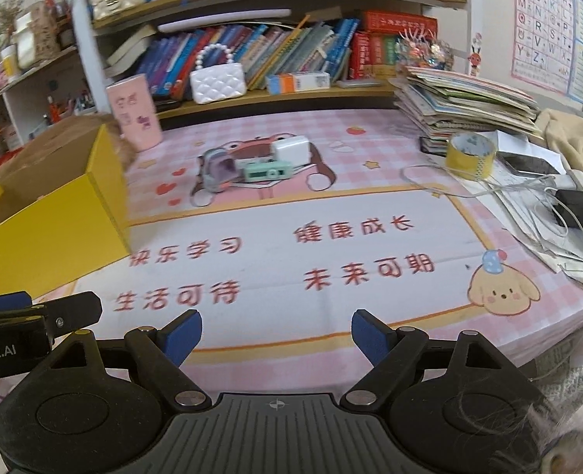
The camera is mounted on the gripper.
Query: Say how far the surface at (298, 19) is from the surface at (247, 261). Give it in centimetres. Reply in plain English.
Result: From the surface at (298, 19) to the surface at (247, 261) it is 64.3cm.
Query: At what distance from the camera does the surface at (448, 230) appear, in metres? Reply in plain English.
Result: Relative to the camera, the surface at (448, 230) sits at a depth of 0.303m.
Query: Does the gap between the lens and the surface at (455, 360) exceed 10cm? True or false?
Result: false
